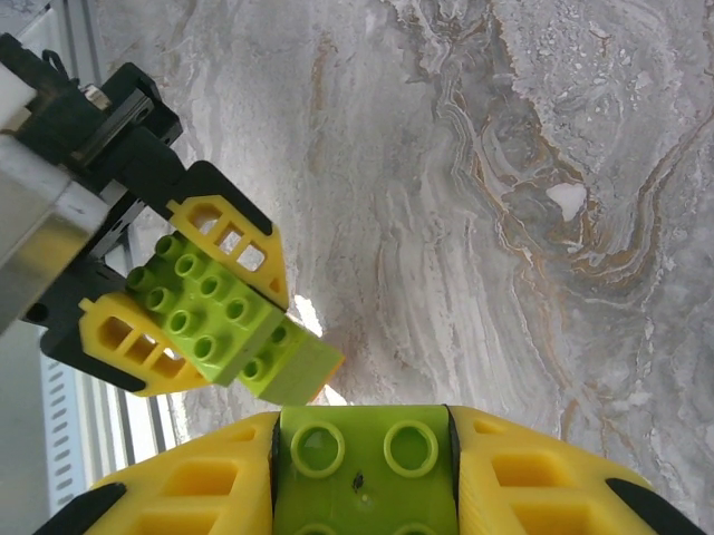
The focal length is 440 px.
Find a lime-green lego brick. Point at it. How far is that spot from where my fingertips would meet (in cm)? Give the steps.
Where the fingertips would meet: at (363, 432), depth ≈ 9.3 cm
Lime-green lego brick: at (216, 320), depth ≈ 15.1 cm
Forward = object depth − fingertip depth = 15.1 − 9.3 = 5.8 cm
Right of the fingertips ≈ -5.0 cm
Down from the fingertips ≈ -1.7 cm
Total distance = √(forward² + right² + down²) = √(5.8² + (-5.0)² + (-1.7)²) = 7.8 cm
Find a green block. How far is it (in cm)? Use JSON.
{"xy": [363, 470], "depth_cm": 7.6}
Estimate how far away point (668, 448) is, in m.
0.189
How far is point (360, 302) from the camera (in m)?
0.268
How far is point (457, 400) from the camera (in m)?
0.230
